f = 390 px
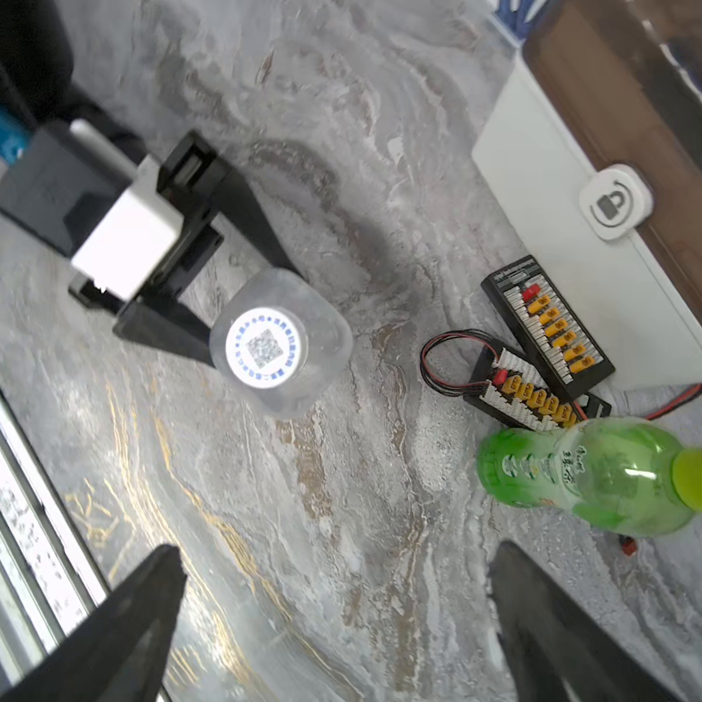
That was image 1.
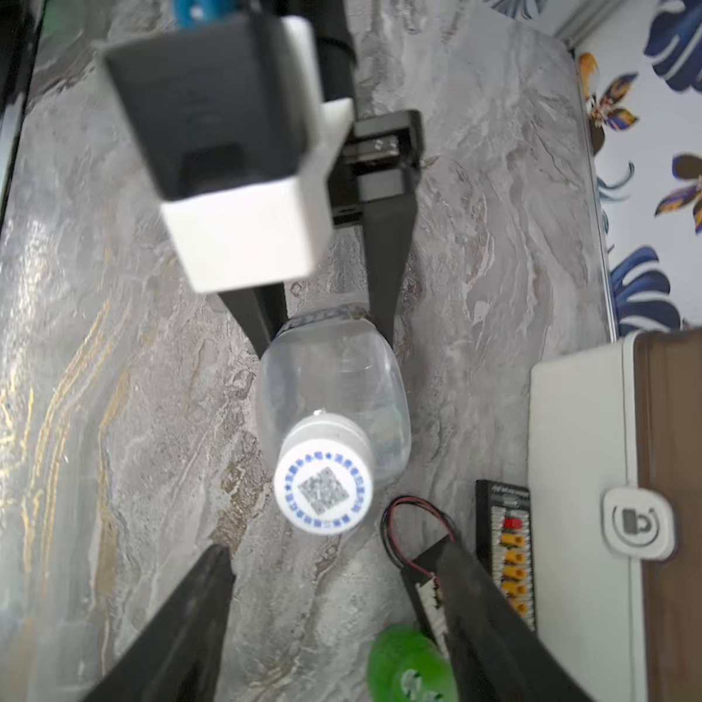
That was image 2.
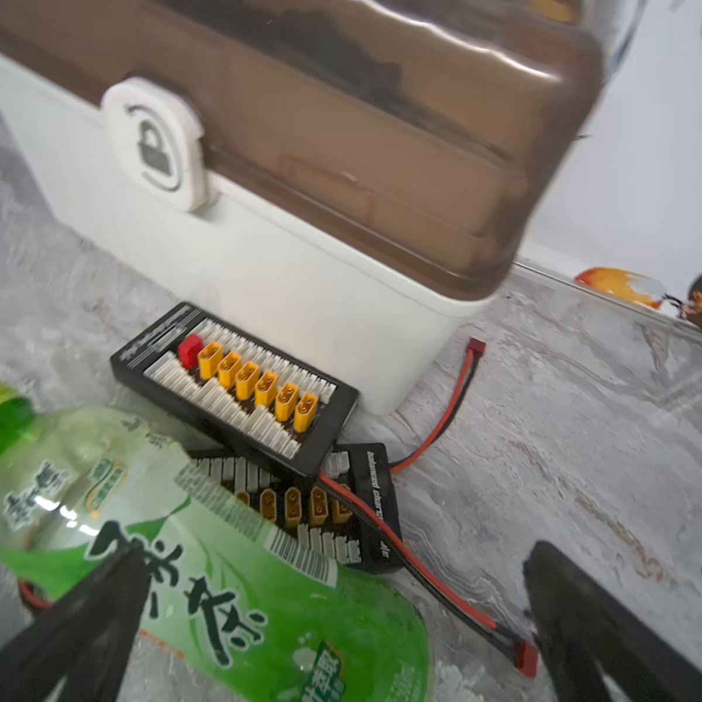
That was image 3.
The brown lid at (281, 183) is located 5.7 inches from the end effector's fingertips.
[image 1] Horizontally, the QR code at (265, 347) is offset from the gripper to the left.
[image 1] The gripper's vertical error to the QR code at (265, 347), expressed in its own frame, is 0.8 inches up.
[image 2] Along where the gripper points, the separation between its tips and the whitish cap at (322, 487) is 0.8 inches.
